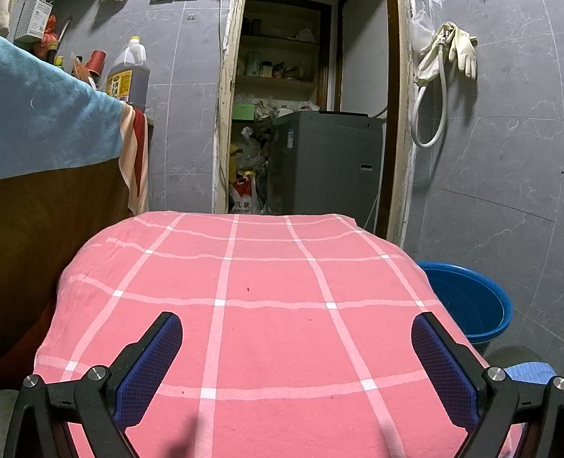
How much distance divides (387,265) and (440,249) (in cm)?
79.9

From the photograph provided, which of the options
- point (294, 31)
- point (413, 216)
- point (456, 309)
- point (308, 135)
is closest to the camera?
point (456, 309)

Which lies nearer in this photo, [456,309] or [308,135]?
[456,309]

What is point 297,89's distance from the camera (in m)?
2.028

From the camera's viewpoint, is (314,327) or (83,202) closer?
(314,327)

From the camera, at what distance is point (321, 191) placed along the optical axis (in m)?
1.332

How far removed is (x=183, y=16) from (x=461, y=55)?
3.097ft

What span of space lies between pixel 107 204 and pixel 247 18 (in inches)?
84.72

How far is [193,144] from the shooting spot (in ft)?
2.639

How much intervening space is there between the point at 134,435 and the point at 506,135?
1.036 m

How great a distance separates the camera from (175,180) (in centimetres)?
81.9

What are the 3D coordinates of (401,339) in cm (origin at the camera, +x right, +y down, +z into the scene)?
(10.3, 9.6, 20.6)

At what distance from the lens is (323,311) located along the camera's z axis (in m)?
0.243

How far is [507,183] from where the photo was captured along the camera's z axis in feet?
2.085

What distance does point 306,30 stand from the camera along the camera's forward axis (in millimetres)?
1861

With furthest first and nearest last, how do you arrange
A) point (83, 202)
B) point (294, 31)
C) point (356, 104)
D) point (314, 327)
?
point (294, 31)
point (356, 104)
point (83, 202)
point (314, 327)

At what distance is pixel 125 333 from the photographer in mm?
183

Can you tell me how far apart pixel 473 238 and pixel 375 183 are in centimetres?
70.1

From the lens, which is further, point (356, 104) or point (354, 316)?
point (356, 104)

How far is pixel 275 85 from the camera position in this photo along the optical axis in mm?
1983

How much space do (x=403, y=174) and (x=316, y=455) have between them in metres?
1.086

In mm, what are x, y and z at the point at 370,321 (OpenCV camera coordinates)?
(80, 84, 230)

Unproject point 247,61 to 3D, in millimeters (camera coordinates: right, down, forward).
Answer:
(-285, -1332, 1872)
